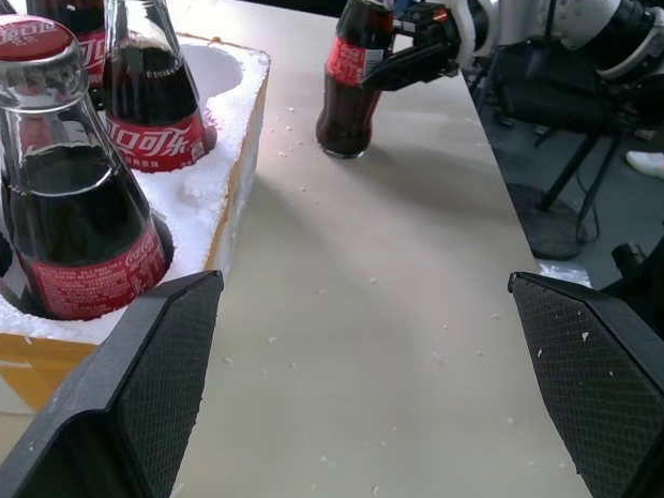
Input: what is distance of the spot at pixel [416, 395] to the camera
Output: Approximately 25.3 centimetres.
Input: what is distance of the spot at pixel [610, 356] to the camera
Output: Approximately 6.8 centimetres.
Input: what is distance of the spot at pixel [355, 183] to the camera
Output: Approximately 38.4 centimetres.
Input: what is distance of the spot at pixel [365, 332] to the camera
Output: Approximately 27.7 centimetres.
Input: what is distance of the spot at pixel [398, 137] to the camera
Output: Approximately 44.8 centimetres.
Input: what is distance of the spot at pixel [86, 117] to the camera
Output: Approximately 12.7 centimetres.
